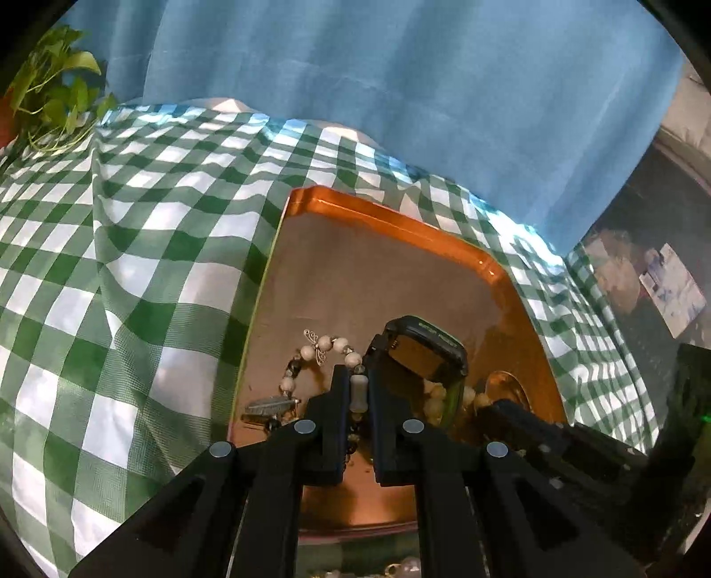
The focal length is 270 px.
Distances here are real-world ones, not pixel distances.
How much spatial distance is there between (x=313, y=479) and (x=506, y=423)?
12.0 cm

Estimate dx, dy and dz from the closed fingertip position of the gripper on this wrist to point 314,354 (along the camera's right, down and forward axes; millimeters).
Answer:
(-23, -6, 17)

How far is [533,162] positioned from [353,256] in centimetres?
36.9

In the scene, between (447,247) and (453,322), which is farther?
(447,247)

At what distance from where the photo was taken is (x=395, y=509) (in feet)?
0.35

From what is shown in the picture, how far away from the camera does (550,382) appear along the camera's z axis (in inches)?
7.70

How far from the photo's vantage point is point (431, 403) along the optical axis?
0.471ft

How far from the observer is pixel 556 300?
34.4cm

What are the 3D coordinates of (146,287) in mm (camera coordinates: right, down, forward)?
(-122, -8, 125)

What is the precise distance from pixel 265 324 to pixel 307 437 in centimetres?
9.0

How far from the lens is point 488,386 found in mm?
176

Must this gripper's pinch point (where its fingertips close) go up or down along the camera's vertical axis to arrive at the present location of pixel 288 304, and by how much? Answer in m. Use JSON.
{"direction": "up", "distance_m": 0.033}

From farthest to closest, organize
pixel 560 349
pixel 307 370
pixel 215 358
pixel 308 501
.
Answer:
pixel 560 349 → pixel 307 370 → pixel 215 358 → pixel 308 501

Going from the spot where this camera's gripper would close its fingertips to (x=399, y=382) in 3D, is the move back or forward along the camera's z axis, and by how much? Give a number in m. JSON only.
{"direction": "forward", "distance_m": 0.021}

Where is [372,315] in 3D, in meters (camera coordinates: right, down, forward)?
(0.011, 0.010, 0.189)

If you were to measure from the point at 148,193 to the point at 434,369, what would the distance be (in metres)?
0.26

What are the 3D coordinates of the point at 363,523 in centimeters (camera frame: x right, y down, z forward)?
(0.3, 10.5, 9.7)

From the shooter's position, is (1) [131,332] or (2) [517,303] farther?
(2) [517,303]

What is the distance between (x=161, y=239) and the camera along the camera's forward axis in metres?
0.15

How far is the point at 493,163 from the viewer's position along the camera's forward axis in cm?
35.3

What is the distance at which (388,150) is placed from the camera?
1.219 feet

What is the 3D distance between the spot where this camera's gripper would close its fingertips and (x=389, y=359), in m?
0.03

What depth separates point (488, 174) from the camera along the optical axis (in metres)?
0.37

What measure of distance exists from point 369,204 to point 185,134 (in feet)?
0.84

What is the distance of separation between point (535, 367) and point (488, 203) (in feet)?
1.01

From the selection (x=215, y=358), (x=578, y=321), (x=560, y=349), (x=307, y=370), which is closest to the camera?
(x=215, y=358)

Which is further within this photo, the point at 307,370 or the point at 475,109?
the point at 475,109
